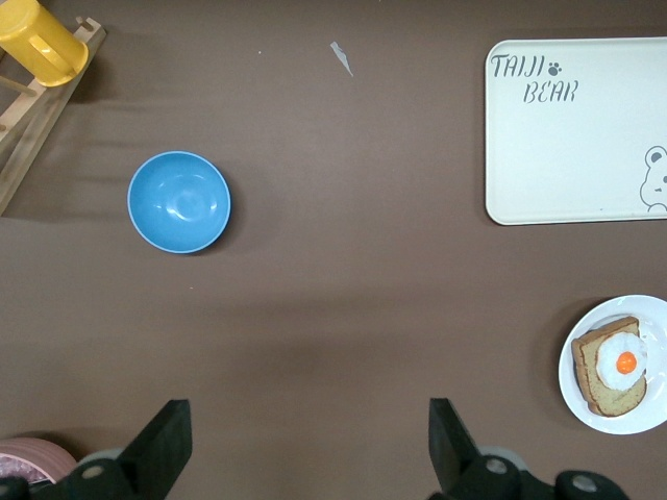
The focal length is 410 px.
Pixel x=226, y=70 is at a depth of 22.4 in.
Pixel x=177, y=32 is at a depth of 22.1 in.
The camera is separated from pixel x=207, y=205 by 22.6 in.
Out of pixel x=581, y=485 and pixel x=493, y=79, closest to the camera is pixel x=581, y=485.
